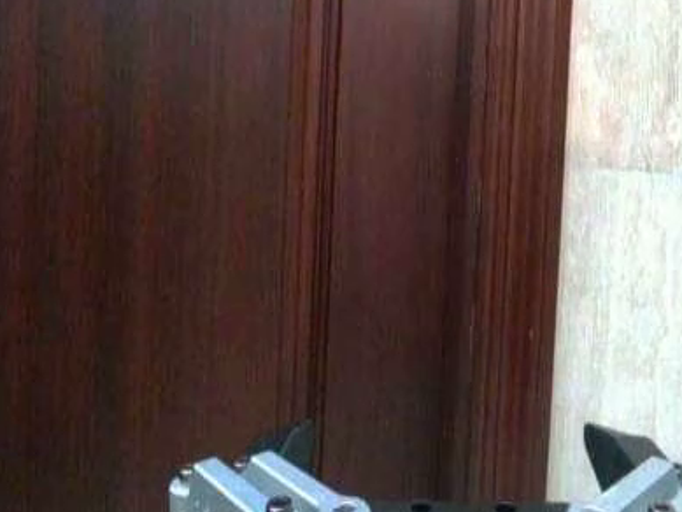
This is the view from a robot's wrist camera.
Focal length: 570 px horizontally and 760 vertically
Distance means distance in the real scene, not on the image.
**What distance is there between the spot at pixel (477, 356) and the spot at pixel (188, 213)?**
297 millimetres

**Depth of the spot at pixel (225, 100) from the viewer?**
568 millimetres

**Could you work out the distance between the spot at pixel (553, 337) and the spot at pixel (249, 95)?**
330 millimetres

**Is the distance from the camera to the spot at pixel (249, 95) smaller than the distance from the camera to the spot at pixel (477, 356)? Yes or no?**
No

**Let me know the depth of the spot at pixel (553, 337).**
437 millimetres

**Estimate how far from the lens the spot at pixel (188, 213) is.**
575 millimetres

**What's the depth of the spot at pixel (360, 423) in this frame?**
570 millimetres

